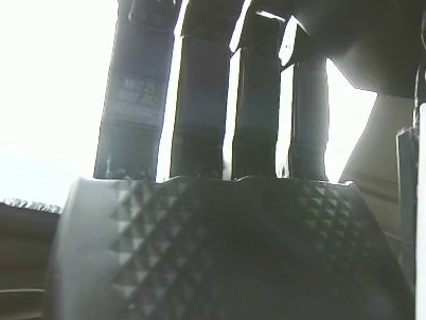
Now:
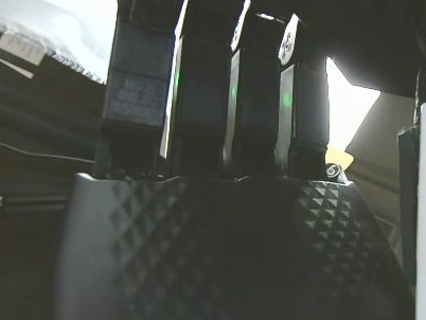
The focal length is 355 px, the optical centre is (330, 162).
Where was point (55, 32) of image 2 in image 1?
out of view
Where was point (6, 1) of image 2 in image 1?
out of view
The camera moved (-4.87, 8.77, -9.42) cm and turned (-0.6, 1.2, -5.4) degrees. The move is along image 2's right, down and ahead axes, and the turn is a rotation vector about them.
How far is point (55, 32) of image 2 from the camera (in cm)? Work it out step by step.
Match in image 1: out of view, so can't triangulate
Depth ≈ 33.7 cm
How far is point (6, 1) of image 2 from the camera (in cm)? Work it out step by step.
Match in image 1: out of view, so can't triangulate
Depth ≈ 29.6 cm
